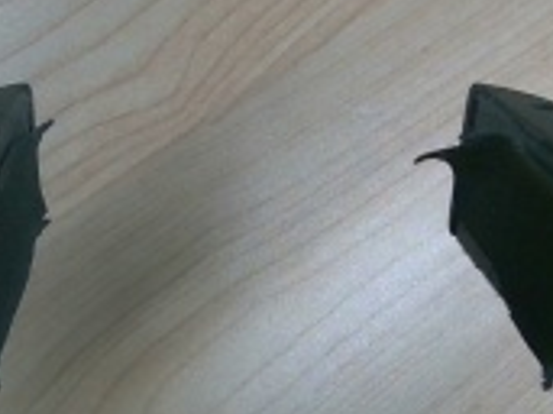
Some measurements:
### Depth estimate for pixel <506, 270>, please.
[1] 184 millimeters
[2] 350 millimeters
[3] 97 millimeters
3

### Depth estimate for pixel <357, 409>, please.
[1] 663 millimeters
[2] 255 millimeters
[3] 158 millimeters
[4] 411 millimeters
3

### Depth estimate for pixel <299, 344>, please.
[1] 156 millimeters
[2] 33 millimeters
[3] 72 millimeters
1

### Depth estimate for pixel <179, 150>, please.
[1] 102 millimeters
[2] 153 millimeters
2

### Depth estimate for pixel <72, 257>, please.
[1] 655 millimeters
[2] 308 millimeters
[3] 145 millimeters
3

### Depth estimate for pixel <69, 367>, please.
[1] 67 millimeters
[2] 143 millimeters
2

